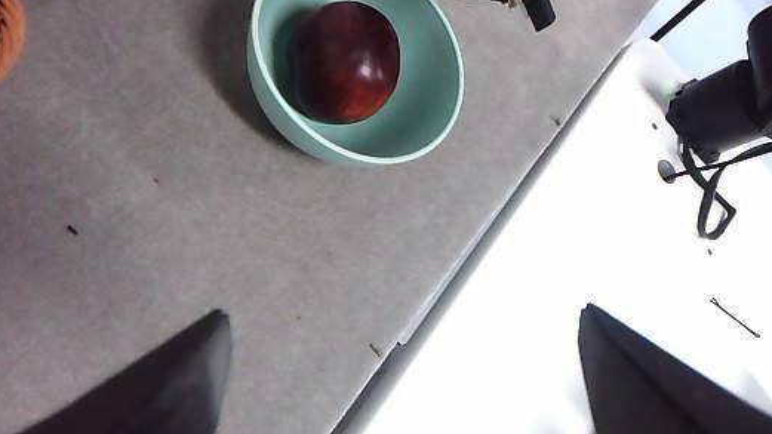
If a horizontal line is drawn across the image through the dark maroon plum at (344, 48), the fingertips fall below it.
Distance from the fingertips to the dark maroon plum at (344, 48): 234 millimetres.
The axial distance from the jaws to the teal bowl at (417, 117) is 258 millimetres.
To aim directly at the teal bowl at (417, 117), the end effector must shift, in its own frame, down.
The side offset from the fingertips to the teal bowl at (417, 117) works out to 5 millimetres right.
